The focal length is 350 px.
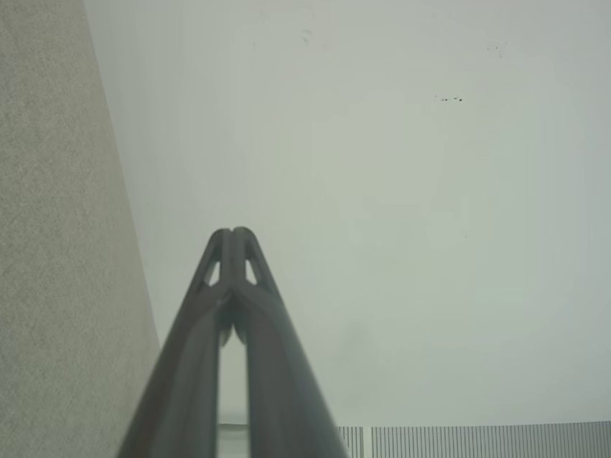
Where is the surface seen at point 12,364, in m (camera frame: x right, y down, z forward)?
(-0.163, 0.077, 0.173)

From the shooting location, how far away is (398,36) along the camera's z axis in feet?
1.763

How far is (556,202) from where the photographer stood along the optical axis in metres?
0.767

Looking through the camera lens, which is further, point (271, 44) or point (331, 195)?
point (331, 195)

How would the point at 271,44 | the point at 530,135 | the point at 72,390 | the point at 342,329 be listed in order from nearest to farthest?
1. the point at 72,390
2. the point at 271,44
3. the point at 530,135
4. the point at 342,329

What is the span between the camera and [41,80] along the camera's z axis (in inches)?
7.35

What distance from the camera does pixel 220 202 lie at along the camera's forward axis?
679mm

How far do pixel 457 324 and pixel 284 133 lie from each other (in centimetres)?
68.6

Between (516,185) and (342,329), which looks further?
(342,329)

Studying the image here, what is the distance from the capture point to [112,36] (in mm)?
477

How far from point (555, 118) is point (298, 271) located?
0.548 meters

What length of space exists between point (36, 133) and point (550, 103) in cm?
73.6

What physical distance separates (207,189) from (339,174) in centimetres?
25.1

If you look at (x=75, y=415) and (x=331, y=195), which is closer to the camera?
(x=75, y=415)

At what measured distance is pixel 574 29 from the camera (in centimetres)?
56.2

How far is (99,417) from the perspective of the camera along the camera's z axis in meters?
0.278

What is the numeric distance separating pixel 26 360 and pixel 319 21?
53.3 centimetres

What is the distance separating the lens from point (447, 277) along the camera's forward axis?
0.868 metres

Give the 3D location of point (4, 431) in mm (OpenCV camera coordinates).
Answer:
(-164, 113, 168)

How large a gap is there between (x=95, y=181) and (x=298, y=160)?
42.2 cm

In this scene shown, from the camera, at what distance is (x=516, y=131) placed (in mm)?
659

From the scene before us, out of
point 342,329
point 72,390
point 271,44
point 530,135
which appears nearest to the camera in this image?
point 72,390

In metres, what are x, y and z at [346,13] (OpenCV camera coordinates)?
(0.059, -0.311, 0.507)
